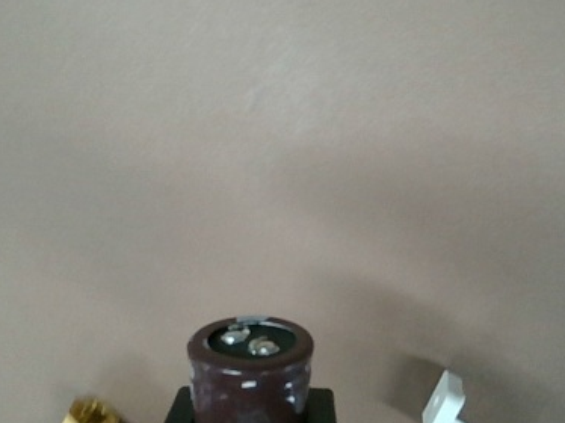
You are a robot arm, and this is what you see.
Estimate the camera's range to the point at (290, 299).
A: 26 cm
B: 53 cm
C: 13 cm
A

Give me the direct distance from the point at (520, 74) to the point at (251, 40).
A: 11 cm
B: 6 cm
A

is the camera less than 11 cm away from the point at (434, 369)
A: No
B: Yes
A

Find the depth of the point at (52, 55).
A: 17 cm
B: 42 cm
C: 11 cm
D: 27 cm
D

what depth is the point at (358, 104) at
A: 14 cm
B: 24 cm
B

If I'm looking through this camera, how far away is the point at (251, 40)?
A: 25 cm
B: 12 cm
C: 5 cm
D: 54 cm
A

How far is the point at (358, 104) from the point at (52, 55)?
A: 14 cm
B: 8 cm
A

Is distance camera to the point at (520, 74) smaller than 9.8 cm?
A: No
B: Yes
A

